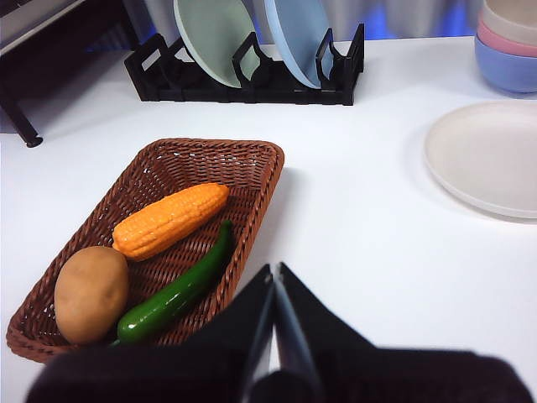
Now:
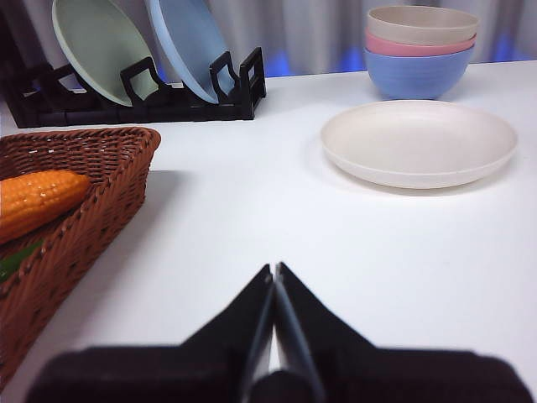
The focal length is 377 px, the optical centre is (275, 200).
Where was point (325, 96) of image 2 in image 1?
[425, 73]
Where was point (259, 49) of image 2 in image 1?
[362, 27]
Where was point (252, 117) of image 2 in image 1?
[352, 103]
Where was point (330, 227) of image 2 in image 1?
[429, 249]
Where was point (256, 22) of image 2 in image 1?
out of view
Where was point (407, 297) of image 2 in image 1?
[492, 328]
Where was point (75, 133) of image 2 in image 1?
[212, 144]
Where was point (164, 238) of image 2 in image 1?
[289, 242]
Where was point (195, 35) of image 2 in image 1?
[301, 16]
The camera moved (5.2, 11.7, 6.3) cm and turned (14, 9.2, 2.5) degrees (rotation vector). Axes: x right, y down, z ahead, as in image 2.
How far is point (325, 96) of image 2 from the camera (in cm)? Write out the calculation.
In image 1: (425, 73)
Lens distortion: small
Corrected for the turn = (425, 73) rotated by (-14, -9.2, -2.5) degrees = (350, 169)
Parallax in y = 169 - 96 = 73 px
Pixels from centre = 169 - 200 = -31 px
Depth = (focal length * move down - pixels from centre * move ahead) / parallax = (377 * 11.7 - (-31) * 6.3) / 73 = (4410.9 - (-195.3)) / 73 = 4606.2 / 73 = 63.1 cm
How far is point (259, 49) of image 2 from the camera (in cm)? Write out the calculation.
In image 1: (362, 27)
Lens distortion: small
Corrected for the turn = (362, 27) rotated by (-14, -9.2, -2.5) degrees = (291, 130)
Parallax in y = 130 - 49 = 81 px
Pixels from centre = 130 - 200 = -70 px
Depth = (focal length * move down - pixels from centre * move ahead) / parallax = (377 * 11.7 - (-70) * 6.3) / 81 = (4410.9 - (-441)) / 81 = 4851.9 / 81 = 59.9 cm
